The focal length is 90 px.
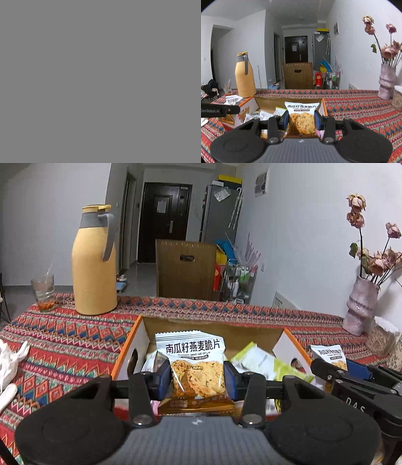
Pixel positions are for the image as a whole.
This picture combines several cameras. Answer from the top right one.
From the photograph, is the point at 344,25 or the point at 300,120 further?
the point at 344,25

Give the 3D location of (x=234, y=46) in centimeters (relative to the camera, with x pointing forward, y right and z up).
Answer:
(235.2, -236.7, 156.1)

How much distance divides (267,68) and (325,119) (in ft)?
9.734

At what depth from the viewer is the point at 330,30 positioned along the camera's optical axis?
2373 mm

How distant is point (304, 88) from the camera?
1220 millimetres

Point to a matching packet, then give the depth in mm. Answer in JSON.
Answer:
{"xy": [303, 108], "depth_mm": 140}

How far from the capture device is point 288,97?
569 millimetres

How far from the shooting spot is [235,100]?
0.179 meters

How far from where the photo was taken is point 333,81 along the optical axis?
1.892 metres

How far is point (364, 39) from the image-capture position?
2.688 ft

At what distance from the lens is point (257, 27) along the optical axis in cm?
216.6

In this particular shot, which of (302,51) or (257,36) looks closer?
(257,36)

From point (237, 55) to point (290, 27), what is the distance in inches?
172.77

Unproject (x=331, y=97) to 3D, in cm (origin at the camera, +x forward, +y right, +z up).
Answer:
(54.5, 18.1, -4.0)

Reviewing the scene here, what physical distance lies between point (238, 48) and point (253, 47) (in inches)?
24.39

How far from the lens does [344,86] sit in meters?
1.693

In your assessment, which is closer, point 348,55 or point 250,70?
point 250,70

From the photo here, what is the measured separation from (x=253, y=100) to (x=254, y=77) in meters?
2.718
